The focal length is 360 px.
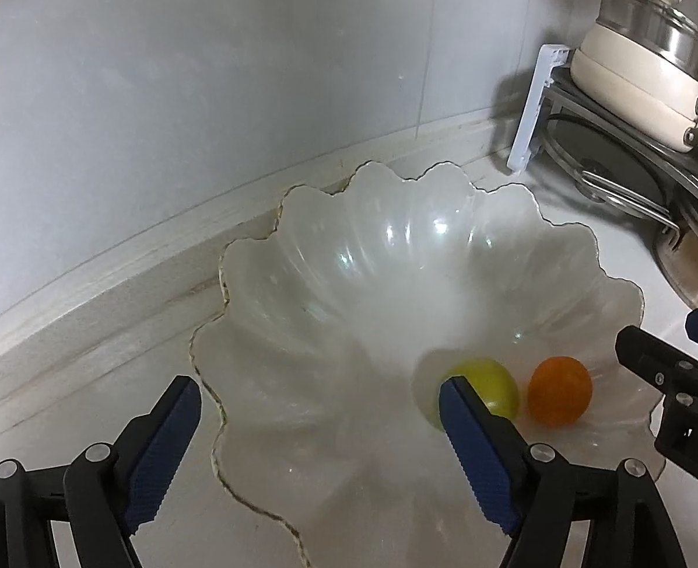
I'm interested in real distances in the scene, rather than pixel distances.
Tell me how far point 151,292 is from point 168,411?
182mm

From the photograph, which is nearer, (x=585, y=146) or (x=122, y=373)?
(x=122, y=373)

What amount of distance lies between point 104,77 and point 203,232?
0.440 feet

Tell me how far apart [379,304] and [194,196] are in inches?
5.94

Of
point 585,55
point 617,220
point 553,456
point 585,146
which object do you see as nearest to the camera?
point 553,456

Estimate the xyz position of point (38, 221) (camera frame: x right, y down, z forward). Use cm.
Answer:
(-18.7, -3.8, 15.4)

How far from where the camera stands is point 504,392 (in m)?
0.172

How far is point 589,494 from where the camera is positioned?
0.059m

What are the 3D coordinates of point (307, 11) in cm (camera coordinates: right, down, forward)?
(-2.3, -17.6, 18.2)

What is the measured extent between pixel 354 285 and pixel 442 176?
109mm

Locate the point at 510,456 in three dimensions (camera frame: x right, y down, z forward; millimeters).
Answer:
(39, 41, 72)

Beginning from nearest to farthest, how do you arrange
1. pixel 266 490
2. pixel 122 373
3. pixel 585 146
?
pixel 266 490, pixel 122 373, pixel 585 146

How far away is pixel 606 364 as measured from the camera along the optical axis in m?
0.200

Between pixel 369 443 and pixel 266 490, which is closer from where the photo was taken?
pixel 266 490

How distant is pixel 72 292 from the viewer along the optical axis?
0.195 metres

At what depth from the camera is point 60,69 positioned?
0.112 metres

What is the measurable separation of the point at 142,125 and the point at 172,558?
25.4 centimetres

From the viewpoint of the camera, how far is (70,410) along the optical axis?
189mm

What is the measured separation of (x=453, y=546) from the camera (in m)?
0.156

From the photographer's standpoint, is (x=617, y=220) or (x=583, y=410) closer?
(x=583, y=410)

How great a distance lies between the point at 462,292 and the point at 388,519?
0.168 meters

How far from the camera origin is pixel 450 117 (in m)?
0.350

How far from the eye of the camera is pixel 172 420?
8.5 centimetres
